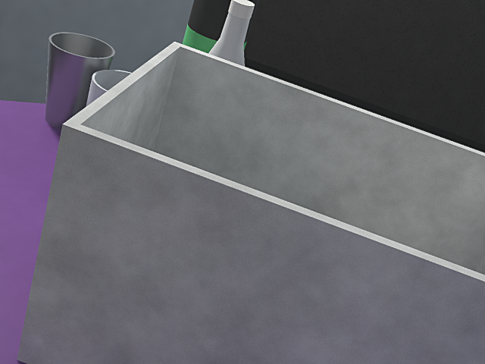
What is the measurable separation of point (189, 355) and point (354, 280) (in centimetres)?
14.7

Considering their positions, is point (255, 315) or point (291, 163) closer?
point (255, 315)

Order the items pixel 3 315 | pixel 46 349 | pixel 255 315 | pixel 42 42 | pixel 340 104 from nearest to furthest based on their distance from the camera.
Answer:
pixel 255 315 < pixel 46 349 < pixel 3 315 < pixel 340 104 < pixel 42 42

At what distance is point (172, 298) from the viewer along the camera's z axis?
21.46 inches

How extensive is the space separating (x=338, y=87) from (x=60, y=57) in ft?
10.829

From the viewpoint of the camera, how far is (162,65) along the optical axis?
687 mm

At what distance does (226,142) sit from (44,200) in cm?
22.5

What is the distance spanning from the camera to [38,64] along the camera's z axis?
1.356 m

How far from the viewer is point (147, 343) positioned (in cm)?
56.7

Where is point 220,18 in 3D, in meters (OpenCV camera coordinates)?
(-0.029, -0.223, 0.995)

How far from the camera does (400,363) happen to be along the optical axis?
1.720ft

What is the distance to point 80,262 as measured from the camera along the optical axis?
1.806ft

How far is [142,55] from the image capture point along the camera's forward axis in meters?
1.437

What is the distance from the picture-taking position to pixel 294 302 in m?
0.523

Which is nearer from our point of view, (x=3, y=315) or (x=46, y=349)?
(x=46, y=349)

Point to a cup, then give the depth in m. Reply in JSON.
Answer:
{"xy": [72, 73], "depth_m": 0.939}

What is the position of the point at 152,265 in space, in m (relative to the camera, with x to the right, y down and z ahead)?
(-0.066, 0.062, 0.537)

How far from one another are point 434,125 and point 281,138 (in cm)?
349.5
